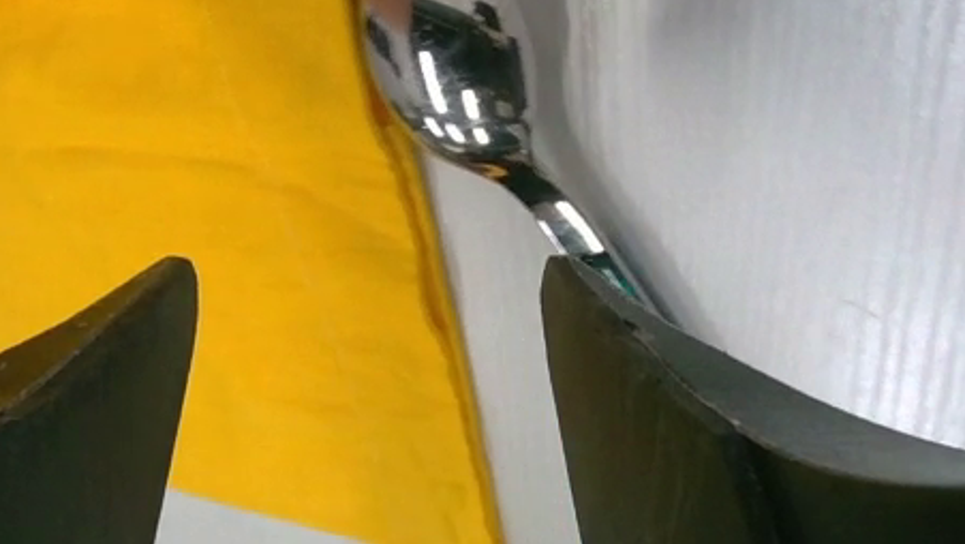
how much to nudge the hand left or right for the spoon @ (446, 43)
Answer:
16 millimeters right
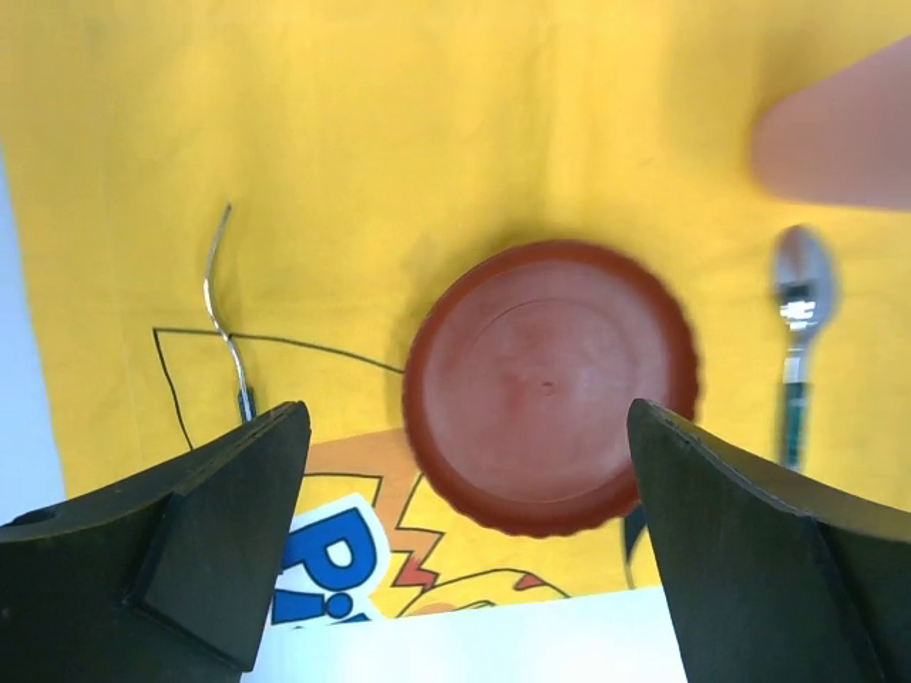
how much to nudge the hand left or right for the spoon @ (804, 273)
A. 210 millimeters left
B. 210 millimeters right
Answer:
B
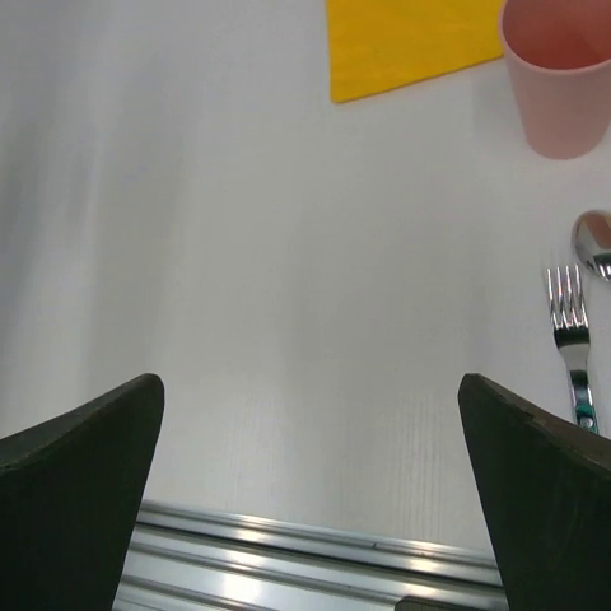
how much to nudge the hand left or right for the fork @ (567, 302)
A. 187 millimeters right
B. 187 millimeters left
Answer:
A
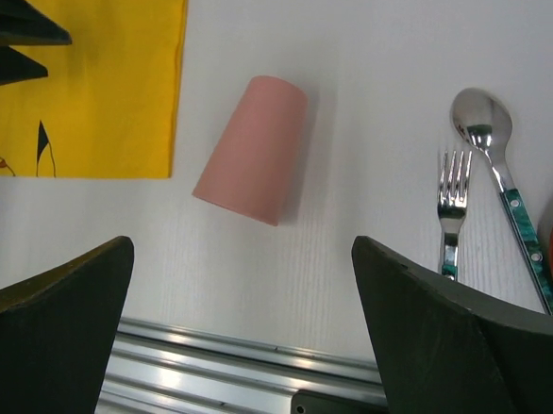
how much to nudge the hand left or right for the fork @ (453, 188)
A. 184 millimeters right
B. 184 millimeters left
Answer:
A
